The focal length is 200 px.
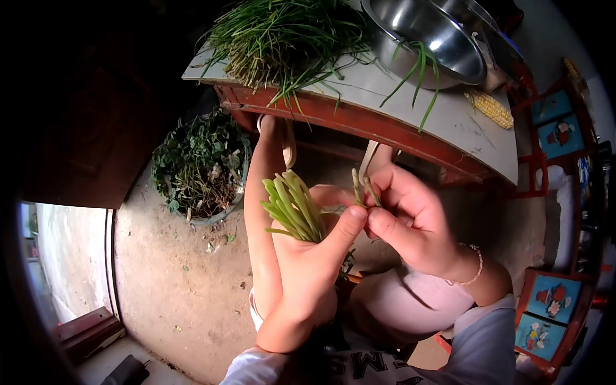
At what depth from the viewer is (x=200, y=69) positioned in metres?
0.26

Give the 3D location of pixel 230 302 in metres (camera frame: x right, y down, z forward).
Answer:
(-0.443, 0.494, 0.771)

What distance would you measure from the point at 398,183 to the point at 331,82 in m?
0.23

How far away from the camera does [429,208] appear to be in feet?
0.43

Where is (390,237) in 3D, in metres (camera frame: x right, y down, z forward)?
(0.047, 0.027, 0.132)

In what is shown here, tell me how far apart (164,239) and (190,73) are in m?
0.88

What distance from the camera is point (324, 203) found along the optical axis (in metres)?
0.14

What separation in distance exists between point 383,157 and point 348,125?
0.547 feet

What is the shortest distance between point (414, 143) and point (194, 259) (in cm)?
97.8

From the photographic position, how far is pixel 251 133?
54.9 cm

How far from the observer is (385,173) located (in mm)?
142

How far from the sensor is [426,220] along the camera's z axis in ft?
0.44

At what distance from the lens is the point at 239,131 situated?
53.6 centimetres

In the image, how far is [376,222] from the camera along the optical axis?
137 millimetres

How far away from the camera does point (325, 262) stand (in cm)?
13.7

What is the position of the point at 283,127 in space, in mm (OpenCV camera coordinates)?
(-112, -202, 526)

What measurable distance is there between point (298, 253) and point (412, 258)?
8.6 cm
